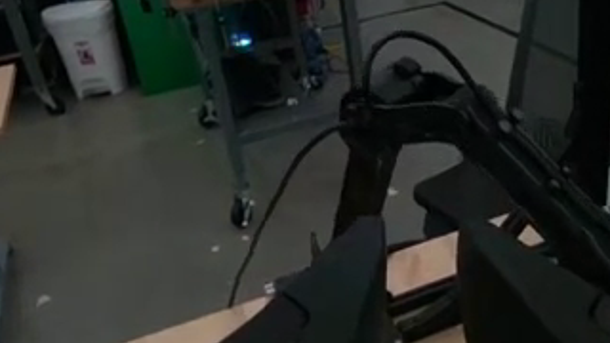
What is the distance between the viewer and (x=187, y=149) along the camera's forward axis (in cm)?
365.5

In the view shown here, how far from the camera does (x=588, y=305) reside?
6.9cm

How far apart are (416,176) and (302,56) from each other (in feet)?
3.766

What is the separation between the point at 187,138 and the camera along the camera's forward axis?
12.452 feet

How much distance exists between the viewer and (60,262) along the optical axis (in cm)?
282.7

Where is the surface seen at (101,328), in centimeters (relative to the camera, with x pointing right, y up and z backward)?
(-73.3, -57.3, -238.1)

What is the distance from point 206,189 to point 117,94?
1947 mm

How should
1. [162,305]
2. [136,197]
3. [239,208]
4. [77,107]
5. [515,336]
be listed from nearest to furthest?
[515,336]
[162,305]
[239,208]
[136,197]
[77,107]

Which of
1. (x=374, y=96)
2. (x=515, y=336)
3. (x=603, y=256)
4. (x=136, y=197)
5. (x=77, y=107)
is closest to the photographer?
(x=515, y=336)

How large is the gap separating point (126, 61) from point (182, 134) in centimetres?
136.7

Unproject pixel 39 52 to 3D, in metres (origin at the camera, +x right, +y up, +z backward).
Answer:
(-1.963, 0.895, -4.796)

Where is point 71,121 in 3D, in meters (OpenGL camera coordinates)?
(-1.563, 0.348, -4.361)

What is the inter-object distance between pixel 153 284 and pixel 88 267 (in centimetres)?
37.5

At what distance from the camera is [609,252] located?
1.554 ft

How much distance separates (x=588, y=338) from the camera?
0.202 ft

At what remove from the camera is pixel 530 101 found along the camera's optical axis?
175.2cm

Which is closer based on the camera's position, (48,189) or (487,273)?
(487,273)

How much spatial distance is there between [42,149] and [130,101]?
0.751m

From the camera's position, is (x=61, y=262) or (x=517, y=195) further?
(x=61, y=262)

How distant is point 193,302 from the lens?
2.412 m

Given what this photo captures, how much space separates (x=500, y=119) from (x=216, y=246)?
2.305 meters

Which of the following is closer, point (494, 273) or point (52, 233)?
point (494, 273)

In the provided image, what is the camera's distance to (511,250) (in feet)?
0.285
